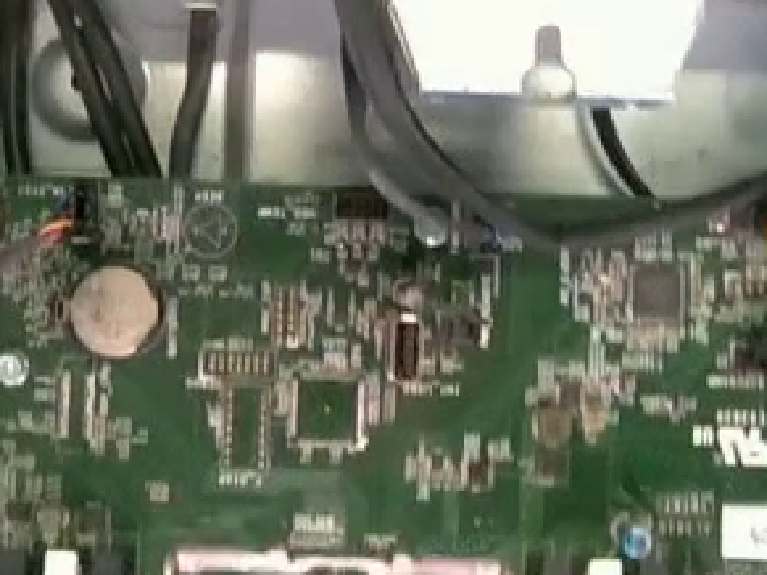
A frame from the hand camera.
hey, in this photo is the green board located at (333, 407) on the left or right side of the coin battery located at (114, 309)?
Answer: right
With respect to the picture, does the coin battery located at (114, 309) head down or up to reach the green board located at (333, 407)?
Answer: down
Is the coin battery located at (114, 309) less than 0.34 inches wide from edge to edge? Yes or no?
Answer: no
